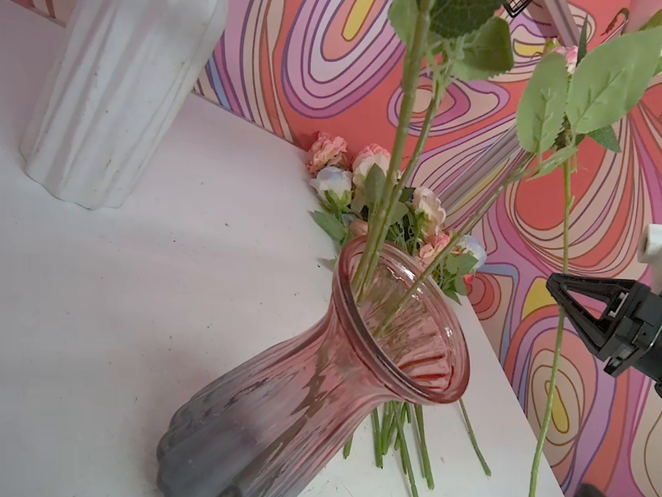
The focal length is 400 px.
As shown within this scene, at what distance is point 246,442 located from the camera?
0.807ft

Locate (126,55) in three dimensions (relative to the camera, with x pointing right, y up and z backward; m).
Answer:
(-0.134, 0.121, -0.318)

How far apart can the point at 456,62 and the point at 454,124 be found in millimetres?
678

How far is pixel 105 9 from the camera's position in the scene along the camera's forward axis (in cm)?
30.7

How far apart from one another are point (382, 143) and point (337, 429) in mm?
675

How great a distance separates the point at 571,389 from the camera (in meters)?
0.692

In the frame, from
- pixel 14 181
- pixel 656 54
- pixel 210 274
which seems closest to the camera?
pixel 656 54

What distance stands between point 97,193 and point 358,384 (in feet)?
0.987

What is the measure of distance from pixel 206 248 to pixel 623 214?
72.6 centimetres

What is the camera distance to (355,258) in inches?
8.31

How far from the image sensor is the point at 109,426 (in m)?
0.305

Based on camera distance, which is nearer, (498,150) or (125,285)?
(125,285)

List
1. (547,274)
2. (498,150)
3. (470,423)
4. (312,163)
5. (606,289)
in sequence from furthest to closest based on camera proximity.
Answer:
(498,150), (547,274), (312,163), (470,423), (606,289)

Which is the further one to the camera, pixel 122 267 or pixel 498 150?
pixel 498 150

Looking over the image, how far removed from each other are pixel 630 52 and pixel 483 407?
53.8 cm

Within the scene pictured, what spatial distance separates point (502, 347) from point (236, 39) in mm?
716

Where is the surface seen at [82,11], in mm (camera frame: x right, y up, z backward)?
(-159, 145, -319)

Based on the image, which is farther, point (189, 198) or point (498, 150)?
point (498, 150)

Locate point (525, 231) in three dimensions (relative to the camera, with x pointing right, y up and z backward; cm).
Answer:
(43.3, 3.7, -83.2)

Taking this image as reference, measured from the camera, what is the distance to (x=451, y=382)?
0.205 metres

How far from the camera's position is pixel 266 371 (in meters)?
0.250

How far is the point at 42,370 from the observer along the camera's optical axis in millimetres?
305

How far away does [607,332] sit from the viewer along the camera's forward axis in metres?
0.315
